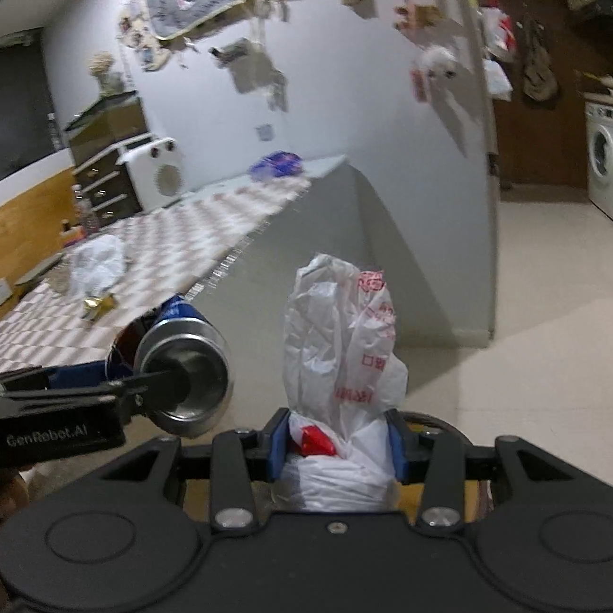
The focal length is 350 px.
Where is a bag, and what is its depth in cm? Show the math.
Location: (342, 369)
Opposite edges: (284, 380), (405, 388)
Apparent size = √((405 − 284)² + (388 − 380)²) = 121 px
Real size ≈ 4.5 cm
Depth = focal length × real size / apparent size = 350 × 4.5 / 121 = 13.0 cm
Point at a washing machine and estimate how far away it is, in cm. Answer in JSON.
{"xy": [602, 118], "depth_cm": 159.1}
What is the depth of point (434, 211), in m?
1.018
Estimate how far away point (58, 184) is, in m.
1.119
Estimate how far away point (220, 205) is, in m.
0.747
